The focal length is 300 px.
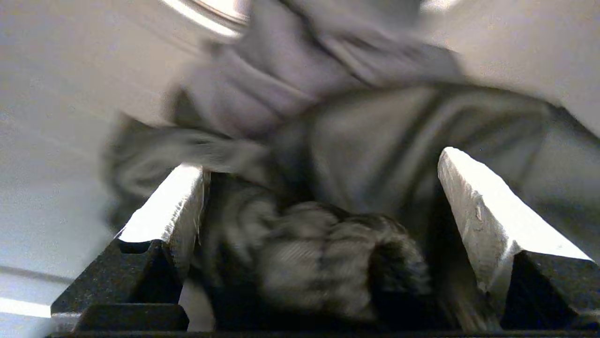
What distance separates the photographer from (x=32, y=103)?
0.934 ft

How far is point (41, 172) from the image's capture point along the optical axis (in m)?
0.27

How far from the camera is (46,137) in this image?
0.28 metres
